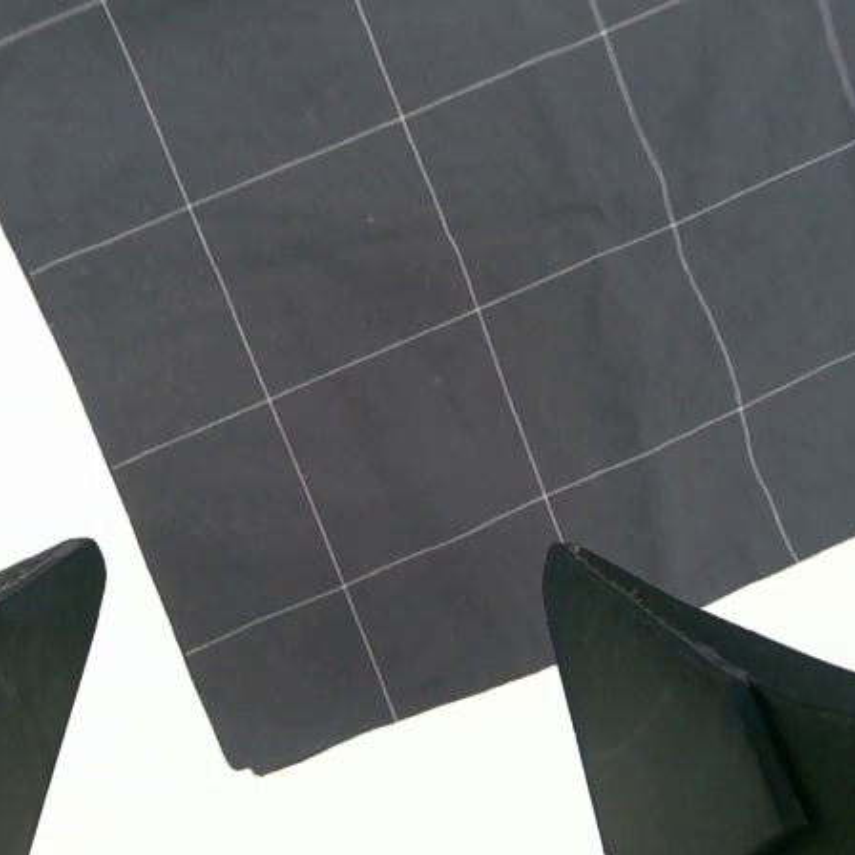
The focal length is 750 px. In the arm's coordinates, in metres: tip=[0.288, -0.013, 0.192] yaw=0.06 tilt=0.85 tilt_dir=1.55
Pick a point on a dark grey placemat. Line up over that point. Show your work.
Dark grey placemat: pixel (424, 291)
Spot straight below the gripper: (301, 495)
Offset right in the picture ≈ 0.052 m
Offset up in the picture ≈ 0.088 m
Picture right, in the arm's axes = (cos(yaw), sin(yaw)) = (cos(0.06), sin(0.06)) = (0.998, 0.060)
Picture up, in the arm's axes = (-sin(yaw), cos(yaw)) = (-0.060, 0.998)
Move = offset right · picture right + offset up · picture up = 0.052 · (0.998, 0.060) + 0.088 · (-0.060, 0.998) = (0.047, 0.091) m
New position = tip + move = (0.288, -0.013) + (0.047, 0.091) = (0.335, 0.078) m
Length of the move = √(0.047² + 0.091²) = 0.102 m
Lined up already (within 0.02 m)? 0.102 ≥ 0.02, so no
